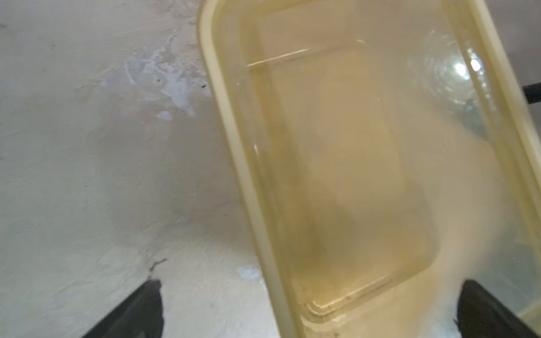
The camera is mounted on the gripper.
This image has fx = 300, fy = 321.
The picture puts the spot at pixel <155, 74> at a depth of 17.1cm.
The spot at pixel <445, 274> and the spot at pixel <167, 214> are 16.2cm apart.
From the spot at pixel <155, 74> to the spot at pixel <361, 185> it is 13.1cm.
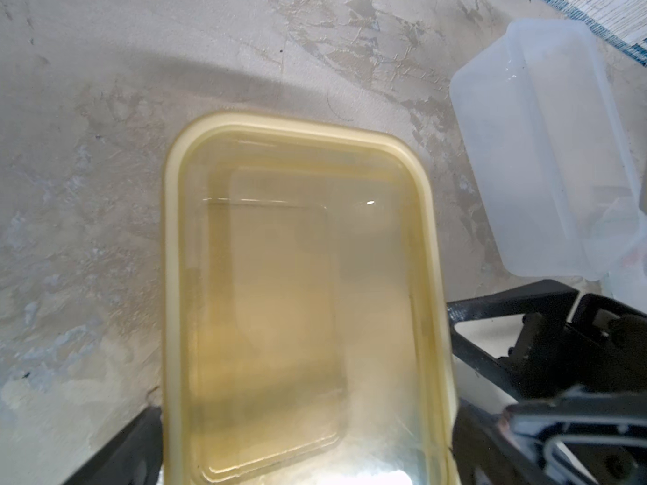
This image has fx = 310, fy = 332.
The picture puts the spot at pixel <205, 97> at a depth of 17.9cm.
The spot at pixel <93, 326> and the spot at pixel <132, 29> are 14.6cm apart.
From the spot at pixel <205, 97> to the spot at pixel <88, 250> it is 9.9cm.
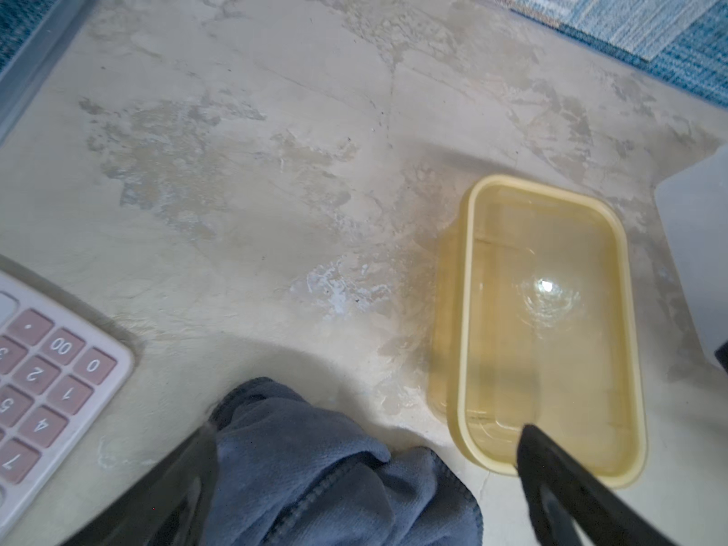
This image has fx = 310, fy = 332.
The picture puts the spot at pixel <192, 42> at a depth of 26.2cm.
The spot at pixel <270, 149> and the spot at pixel <336, 174> are 5.7cm apart.
From the spot at pixel <64, 440> to the spot at pixel <192, 42> it is 28.8cm.
